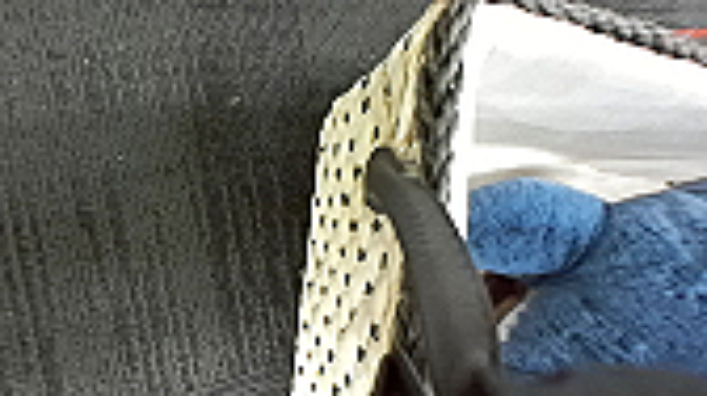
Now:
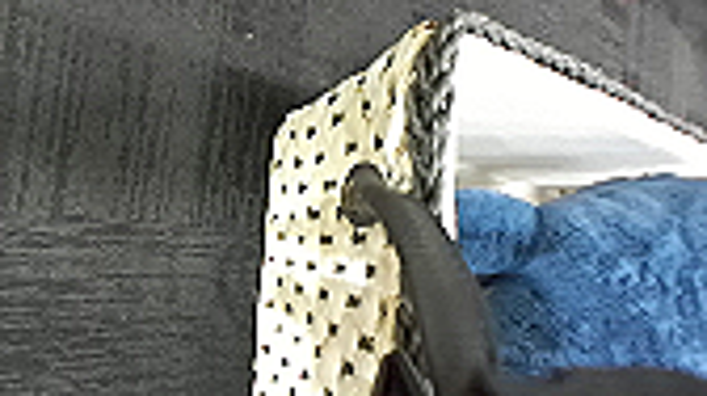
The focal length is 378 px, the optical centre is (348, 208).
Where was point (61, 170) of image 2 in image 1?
[57, 386]
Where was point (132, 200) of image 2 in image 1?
[156, 386]
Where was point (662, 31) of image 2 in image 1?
out of view
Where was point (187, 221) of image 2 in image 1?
[232, 384]
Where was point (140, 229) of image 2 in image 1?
out of view
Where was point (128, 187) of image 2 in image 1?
[145, 373]
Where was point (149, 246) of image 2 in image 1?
out of view
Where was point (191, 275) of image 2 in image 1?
out of view
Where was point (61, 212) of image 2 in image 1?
out of view
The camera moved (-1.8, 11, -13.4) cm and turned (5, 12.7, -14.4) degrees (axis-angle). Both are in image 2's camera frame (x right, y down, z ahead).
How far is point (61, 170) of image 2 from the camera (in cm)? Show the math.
Match in image 1: (57, 386)
Lens distortion: small
With the camera's turn undone = (57, 386) rotated by (-5, -12.7, 14.4) degrees = (-183, 365)
Shift in x = -183 - 61 = -244 px
Pixels from centre = -183 - 348 = -531 px
Depth = (focal length * move right - pixels from centre * move ahead) / shift = (378 * (-1.8) - (-531) * (-13.4)) / (-244) = (-680.4 - 7115.4) / (-244) = -7795.8 / (-244) = 31.9 cm
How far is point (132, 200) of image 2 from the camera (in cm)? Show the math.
Match in image 1: (156, 386)
Lens distortion: small
With the camera's turn undone = (156, 386) rotated by (-5, -12.7, 14.4) degrees = (-33, 386)
Shift in y = 386 - 200 = 186 px
Pixels from centre = 386 - 208 = 178 px
Depth = (focal length * move down - pixels from centre * move ahead) / shift = (378 * 11 - 178 * (-13.4)) / 186 = (4158 - (-2385.2)) / 186 = 6543.2 / 186 = 35.2 cm
